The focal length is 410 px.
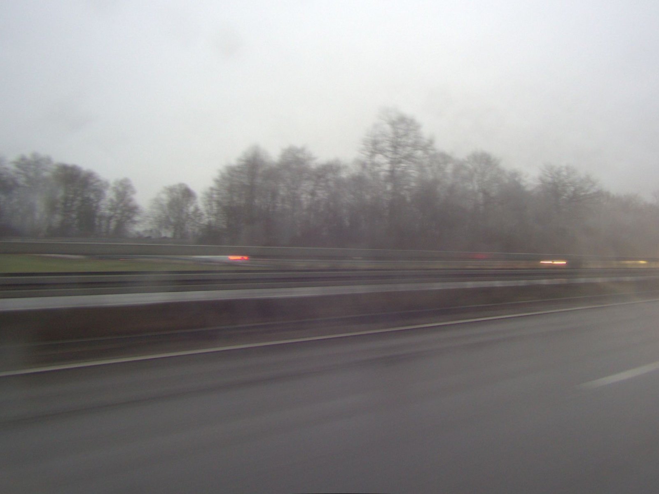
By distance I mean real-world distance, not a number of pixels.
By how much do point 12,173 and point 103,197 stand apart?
1.23 meters

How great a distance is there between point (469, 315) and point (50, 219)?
808cm

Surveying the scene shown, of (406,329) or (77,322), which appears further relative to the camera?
(406,329)

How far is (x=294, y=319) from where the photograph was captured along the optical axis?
769cm

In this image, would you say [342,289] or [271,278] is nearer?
[271,278]

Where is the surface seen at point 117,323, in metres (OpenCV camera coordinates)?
(-3.35, 1.17, 6.55)

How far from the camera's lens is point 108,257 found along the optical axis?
23.1 ft

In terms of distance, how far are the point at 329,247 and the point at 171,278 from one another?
343 centimetres

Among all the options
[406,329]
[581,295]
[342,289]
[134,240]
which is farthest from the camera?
[581,295]

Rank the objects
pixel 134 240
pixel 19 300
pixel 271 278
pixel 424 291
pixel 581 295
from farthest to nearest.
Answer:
1. pixel 581 295
2. pixel 424 291
3. pixel 271 278
4. pixel 134 240
5. pixel 19 300

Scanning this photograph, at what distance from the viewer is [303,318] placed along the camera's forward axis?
7782 mm

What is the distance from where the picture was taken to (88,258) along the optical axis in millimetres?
6918

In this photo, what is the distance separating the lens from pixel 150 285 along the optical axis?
7.26 m

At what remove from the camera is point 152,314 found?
281 inches

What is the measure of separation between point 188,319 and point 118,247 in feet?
5.63

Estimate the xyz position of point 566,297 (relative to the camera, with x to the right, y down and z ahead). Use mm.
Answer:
(7551, 1531, 12587)

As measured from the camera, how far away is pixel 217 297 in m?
8.55

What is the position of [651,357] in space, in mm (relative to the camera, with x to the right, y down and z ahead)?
(4625, 1526, 5634)

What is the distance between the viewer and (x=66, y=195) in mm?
6716

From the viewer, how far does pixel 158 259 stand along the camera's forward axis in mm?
7628

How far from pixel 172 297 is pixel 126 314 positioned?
0.91m

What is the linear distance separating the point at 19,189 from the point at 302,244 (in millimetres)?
4972

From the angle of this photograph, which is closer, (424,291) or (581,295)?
(424,291)
